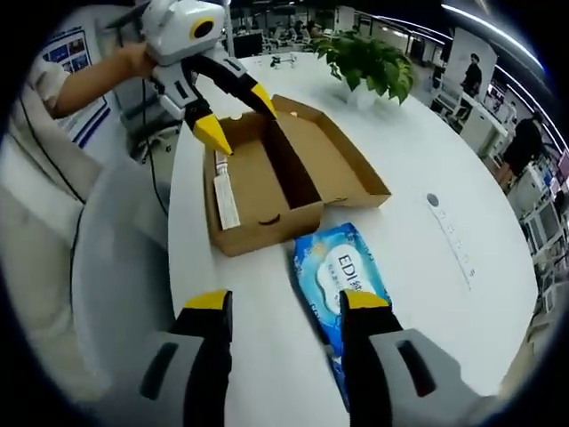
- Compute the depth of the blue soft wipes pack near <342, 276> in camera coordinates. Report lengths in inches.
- About 9.5 in from the camera.
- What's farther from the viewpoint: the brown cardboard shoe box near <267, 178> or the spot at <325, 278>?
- The brown cardboard shoe box near <267, 178> is more distant.
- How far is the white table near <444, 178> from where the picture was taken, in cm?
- Somewhere near 39.7 cm.
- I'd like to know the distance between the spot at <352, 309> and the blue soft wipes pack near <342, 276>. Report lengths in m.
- ~0.172 m
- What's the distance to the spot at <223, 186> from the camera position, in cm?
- Depth: 30.0 cm.
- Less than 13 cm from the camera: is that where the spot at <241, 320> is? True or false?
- False
